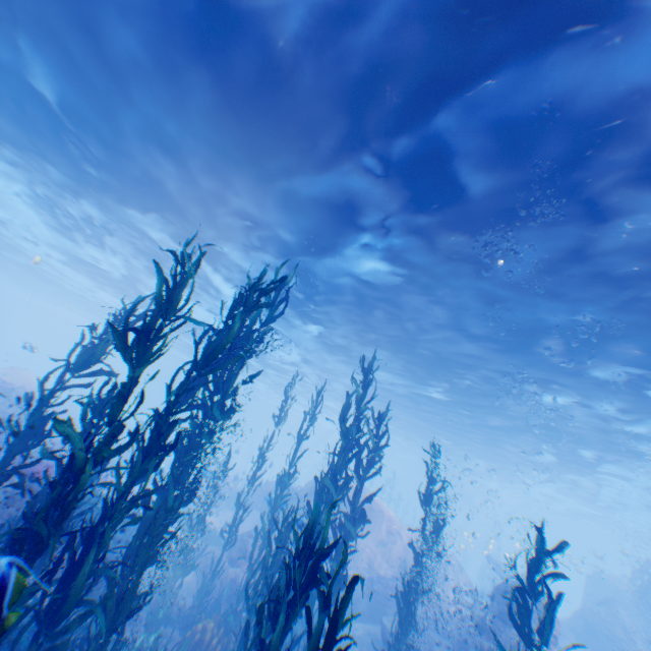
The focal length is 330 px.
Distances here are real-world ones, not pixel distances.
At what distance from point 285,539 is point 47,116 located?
1582cm

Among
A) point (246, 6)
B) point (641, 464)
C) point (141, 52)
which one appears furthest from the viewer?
point (641, 464)

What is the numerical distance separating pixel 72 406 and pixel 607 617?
60.2m

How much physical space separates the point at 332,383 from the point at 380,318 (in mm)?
16840

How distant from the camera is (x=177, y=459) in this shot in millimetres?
6141

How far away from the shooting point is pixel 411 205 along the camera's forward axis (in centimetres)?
903

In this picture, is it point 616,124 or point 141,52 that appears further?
point 141,52

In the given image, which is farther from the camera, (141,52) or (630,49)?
(141,52)

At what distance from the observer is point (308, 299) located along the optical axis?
16719mm

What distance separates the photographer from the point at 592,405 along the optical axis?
15.5 metres

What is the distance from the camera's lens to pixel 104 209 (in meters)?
16.2

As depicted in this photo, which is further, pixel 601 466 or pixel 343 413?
pixel 601 466

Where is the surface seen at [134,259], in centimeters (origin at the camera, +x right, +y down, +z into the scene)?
(-1230, -423, 2098)

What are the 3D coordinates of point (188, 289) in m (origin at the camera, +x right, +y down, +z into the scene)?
(-9.34, -2.46, 22.22)

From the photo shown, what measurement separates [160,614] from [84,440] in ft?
25.8

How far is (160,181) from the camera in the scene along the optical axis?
487 inches

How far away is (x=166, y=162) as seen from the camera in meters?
11.2

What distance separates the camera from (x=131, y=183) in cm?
1322

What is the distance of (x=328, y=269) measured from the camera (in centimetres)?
1348

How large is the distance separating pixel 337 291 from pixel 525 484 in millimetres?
41995

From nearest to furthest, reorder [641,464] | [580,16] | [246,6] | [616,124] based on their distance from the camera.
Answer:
[580,16]
[616,124]
[246,6]
[641,464]

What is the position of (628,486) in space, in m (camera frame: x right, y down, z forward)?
(23.52, 12.53, 25.30)

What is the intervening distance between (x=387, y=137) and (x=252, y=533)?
643 inches
